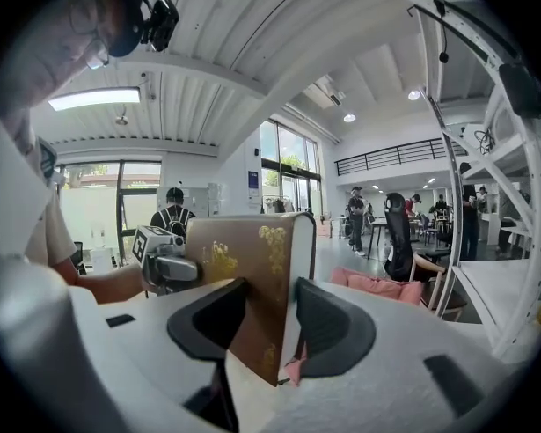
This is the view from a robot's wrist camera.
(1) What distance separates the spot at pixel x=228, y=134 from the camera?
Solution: 2.18 meters.
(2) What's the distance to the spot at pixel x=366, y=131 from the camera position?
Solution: 4.77 meters.
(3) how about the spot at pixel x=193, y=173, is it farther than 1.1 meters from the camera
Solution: Yes.
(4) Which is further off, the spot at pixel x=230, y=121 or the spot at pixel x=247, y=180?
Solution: The spot at pixel x=247, y=180.
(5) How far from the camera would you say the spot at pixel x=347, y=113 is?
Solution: 4.55 meters.
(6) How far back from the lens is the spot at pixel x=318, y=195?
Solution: 5.84 meters.
